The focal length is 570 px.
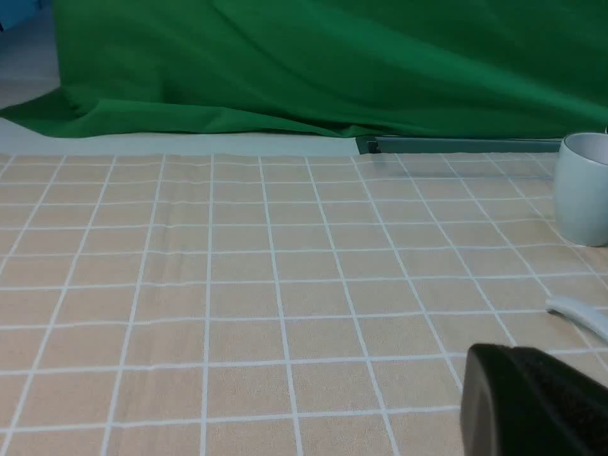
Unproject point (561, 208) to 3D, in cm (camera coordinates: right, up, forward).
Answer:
(20.4, 1.5, 46.1)

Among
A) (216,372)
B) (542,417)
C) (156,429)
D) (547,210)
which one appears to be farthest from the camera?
(547,210)

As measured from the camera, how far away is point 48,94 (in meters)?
0.66

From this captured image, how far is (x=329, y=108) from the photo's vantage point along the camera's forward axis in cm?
63.7

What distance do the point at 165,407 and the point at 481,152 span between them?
447 millimetres

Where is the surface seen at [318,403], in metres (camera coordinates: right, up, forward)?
(0.008, -0.094, 0.306)

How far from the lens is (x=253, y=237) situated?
44.8cm

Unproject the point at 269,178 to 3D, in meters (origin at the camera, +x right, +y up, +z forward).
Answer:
(-0.032, 0.046, 0.537)

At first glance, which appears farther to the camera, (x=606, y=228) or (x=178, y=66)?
(x=178, y=66)

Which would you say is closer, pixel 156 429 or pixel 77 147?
pixel 156 429

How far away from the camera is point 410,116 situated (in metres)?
0.64

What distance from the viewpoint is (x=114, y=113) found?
0.59m

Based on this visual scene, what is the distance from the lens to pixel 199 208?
48.2 centimetres

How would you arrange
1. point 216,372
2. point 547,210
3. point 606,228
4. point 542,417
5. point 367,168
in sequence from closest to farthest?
point 542,417
point 216,372
point 606,228
point 547,210
point 367,168

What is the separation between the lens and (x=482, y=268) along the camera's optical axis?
42.9 centimetres

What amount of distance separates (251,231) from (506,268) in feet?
0.65

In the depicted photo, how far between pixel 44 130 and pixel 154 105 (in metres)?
0.12

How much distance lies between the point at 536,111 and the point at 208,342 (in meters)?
0.48

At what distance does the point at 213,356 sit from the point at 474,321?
0.555ft

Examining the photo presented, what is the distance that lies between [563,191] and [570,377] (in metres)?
0.39

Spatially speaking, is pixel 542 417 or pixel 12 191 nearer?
pixel 542 417

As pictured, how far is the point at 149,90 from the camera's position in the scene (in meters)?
0.62

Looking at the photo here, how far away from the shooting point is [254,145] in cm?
60.2
